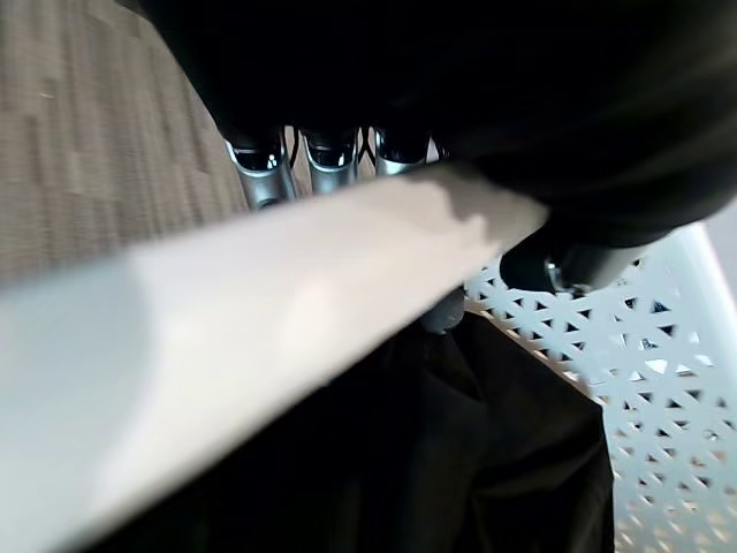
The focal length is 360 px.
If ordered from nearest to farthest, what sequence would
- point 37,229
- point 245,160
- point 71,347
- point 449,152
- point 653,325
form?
1. point 71,347
2. point 449,152
3. point 245,160
4. point 653,325
5. point 37,229

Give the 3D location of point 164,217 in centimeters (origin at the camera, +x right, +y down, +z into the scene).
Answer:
(-43.8, -16.3, 73.7)

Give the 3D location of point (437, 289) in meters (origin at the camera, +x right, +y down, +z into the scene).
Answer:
(0.012, -0.002, 0.076)

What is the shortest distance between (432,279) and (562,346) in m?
0.131

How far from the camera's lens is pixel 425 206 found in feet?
0.226

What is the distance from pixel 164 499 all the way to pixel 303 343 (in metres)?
0.031

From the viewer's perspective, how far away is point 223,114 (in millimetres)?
76

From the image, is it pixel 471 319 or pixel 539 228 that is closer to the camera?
pixel 539 228

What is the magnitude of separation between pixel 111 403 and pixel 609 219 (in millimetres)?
88

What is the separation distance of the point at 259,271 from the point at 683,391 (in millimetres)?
172

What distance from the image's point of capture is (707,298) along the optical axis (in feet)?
0.420

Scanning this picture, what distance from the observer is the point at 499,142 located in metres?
0.062

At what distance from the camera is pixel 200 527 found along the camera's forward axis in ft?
0.216

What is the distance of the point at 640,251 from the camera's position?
88 mm

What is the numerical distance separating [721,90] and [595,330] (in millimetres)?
132

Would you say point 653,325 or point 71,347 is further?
point 653,325

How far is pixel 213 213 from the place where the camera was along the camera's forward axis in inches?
32.82

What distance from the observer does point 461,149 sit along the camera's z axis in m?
0.067

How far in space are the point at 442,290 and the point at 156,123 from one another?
94.6 cm

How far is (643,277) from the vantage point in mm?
138

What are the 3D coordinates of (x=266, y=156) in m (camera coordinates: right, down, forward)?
(-0.029, -0.037, 0.095)

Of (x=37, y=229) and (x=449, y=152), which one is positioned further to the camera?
(x=37, y=229)

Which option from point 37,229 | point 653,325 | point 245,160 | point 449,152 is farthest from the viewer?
point 37,229
